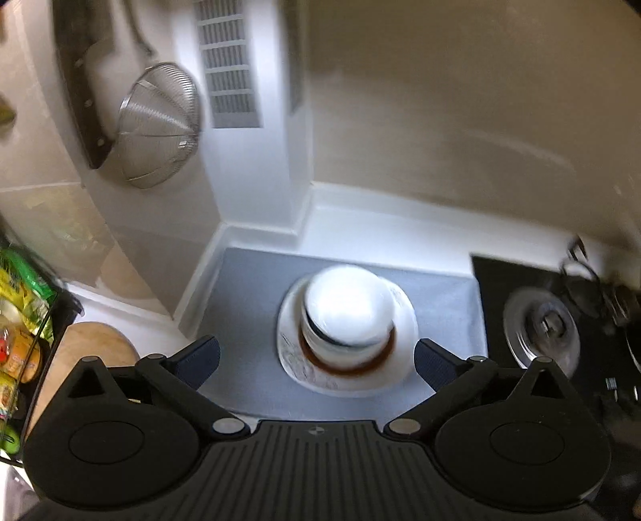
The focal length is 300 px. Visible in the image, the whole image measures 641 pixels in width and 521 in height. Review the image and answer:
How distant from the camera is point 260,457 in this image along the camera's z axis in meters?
0.051

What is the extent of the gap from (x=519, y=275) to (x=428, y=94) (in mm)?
412

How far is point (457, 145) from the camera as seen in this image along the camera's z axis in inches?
19.12

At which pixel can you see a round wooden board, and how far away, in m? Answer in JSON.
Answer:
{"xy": [96, 345], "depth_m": 0.439}

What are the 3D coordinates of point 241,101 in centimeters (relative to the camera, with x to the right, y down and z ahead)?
(-10.6, -23.5, 35.9)

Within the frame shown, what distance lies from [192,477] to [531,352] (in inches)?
22.46

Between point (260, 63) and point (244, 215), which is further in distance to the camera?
point (244, 215)

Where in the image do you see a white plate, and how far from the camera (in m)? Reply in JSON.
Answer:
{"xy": [405, 333], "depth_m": 0.440}

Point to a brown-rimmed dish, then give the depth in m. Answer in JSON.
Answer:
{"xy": [349, 367], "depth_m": 0.404}

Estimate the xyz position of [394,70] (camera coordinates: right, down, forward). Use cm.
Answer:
(12.5, -33.0, 40.2)

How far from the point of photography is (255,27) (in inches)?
10.69

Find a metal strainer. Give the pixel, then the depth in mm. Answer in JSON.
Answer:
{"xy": [160, 124], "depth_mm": 272}

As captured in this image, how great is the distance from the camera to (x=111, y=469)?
3.9 cm

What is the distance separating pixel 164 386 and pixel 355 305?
0.327 m

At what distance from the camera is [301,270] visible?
21.51 inches

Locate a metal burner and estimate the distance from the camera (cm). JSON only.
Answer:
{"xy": [541, 333], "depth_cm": 42.4}

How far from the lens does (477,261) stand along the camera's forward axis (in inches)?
22.29

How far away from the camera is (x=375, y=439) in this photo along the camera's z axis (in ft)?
0.185

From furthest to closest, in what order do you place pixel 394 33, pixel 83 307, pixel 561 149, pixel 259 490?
1. pixel 83 307
2. pixel 561 149
3. pixel 394 33
4. pixel 259 490

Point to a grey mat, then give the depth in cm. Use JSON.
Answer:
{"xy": [248, 289], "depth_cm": 52.0}

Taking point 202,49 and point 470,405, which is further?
point 202,49

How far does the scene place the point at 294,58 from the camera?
0.361m

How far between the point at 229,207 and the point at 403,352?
0.389 meters
